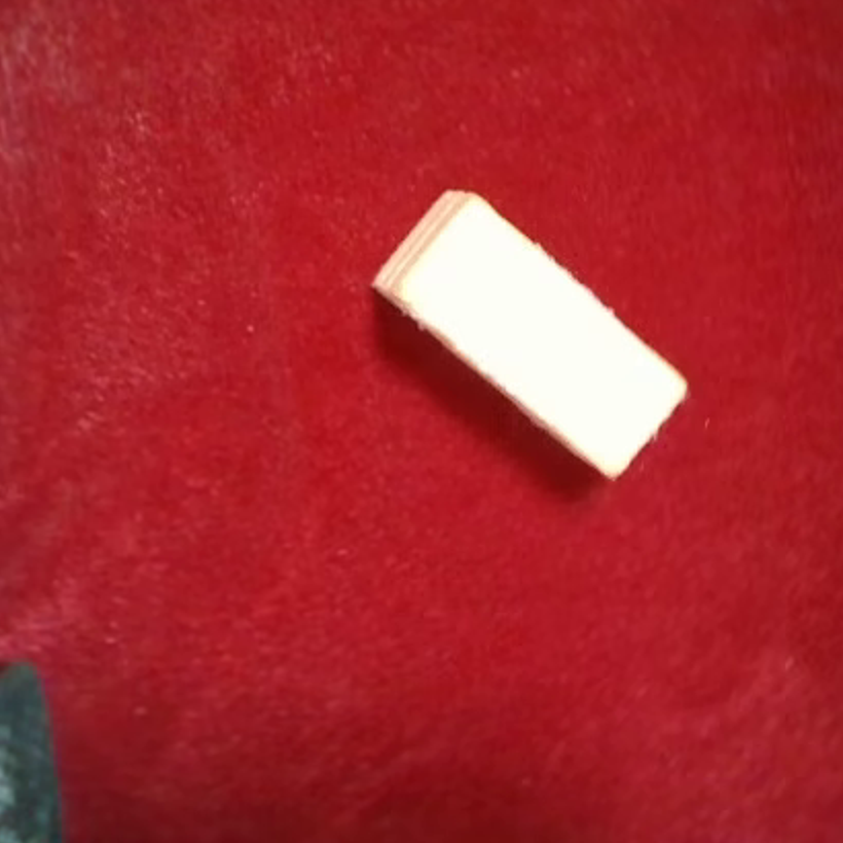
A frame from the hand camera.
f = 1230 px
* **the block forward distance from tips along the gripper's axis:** 0.142 m
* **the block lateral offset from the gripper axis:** Left 0.014 m
